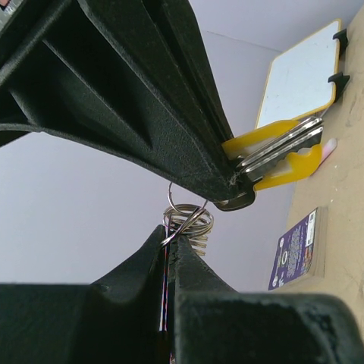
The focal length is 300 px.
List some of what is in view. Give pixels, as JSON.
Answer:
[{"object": "thin silver keyring", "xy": [184, 221]}]

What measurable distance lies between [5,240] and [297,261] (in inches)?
26.00

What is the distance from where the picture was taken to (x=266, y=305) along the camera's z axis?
0.03 meters

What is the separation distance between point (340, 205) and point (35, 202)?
680 mm

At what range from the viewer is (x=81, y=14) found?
85 millimetres

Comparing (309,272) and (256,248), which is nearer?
(309,272)

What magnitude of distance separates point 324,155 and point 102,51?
23.89 inches

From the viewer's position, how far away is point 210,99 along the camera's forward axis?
100mm

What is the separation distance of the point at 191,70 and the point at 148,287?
0.07m

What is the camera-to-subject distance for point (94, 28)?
3.55 inches

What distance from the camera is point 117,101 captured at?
10.2cm

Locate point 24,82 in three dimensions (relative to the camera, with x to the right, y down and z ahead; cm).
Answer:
(-5.9, -3.7, 11.1)

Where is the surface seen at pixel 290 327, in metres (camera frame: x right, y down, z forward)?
(0.012, 0.016, 0.032)

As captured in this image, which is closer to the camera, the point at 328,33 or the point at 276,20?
the point at 328,33

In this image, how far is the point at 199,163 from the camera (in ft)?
0.34

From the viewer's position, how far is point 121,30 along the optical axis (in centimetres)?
7.9

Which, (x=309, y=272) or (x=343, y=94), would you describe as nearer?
(x=309, y=272)

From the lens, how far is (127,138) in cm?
11.2
